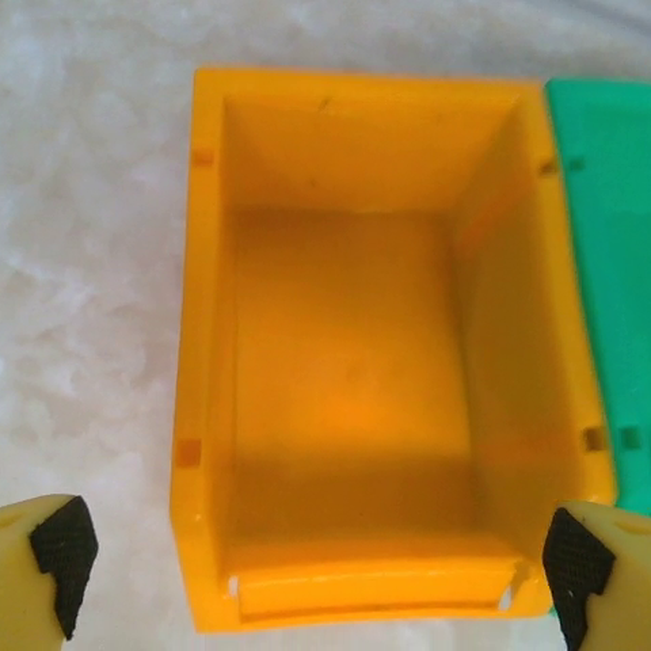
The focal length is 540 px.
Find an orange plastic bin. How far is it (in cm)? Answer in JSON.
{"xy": [389, 410], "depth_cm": 22.7}
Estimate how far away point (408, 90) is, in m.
0.18
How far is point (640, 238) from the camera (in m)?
0.26
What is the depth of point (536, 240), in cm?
17.4
